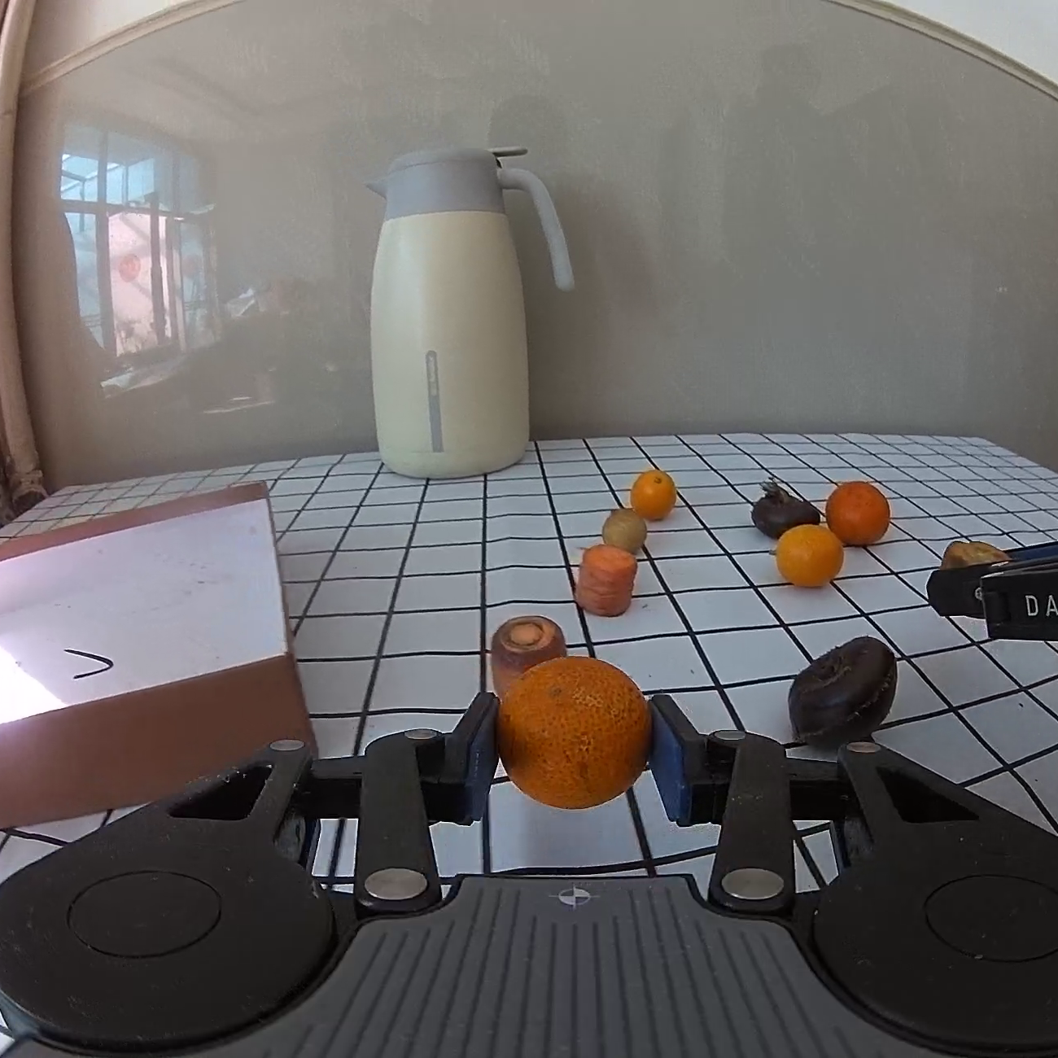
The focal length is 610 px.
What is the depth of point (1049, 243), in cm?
56.9
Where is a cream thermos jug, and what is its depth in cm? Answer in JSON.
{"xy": [451, 380], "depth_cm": 45.1}
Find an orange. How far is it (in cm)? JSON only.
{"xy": [573, 736], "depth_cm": 12.4}
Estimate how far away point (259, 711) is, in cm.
17.9
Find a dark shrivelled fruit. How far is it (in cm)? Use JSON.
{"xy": [840, 699], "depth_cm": 18.8}
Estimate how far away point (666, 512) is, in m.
0.40
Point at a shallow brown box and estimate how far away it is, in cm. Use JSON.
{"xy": [107, 662], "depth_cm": 23.8}
